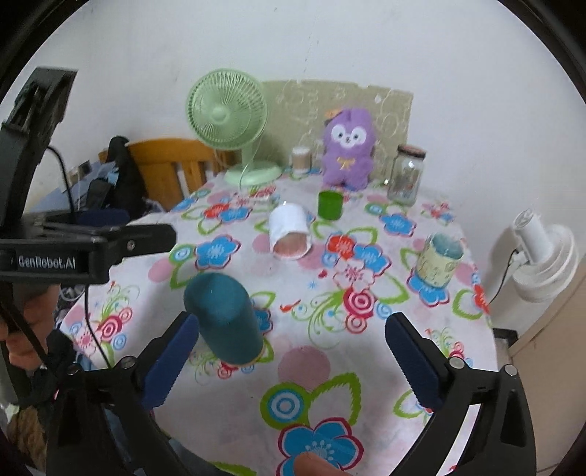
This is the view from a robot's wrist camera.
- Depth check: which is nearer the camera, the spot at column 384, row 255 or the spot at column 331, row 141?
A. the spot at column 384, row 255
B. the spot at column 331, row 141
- A
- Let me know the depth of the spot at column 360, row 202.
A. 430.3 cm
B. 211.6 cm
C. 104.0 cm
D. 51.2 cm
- D
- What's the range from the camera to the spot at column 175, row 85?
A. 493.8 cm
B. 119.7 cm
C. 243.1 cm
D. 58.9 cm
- D
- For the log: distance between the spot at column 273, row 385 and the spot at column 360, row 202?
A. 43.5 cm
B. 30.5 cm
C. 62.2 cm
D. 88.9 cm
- A
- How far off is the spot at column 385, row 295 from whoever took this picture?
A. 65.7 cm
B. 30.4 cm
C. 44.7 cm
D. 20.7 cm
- B
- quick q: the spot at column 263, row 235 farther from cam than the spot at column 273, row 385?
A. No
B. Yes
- B
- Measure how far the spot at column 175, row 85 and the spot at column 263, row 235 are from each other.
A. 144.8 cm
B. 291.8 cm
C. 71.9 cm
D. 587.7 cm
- C
